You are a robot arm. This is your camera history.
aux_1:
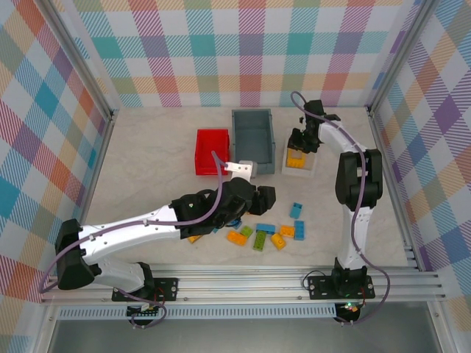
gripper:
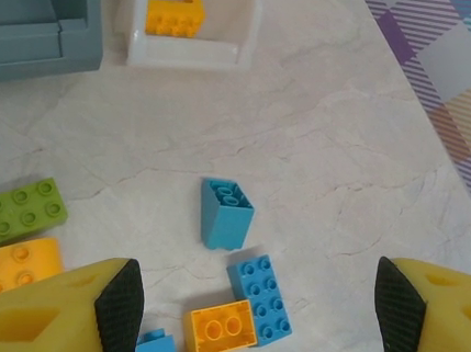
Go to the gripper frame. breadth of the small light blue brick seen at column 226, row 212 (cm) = 4.4
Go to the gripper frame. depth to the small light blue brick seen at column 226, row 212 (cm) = 34.1
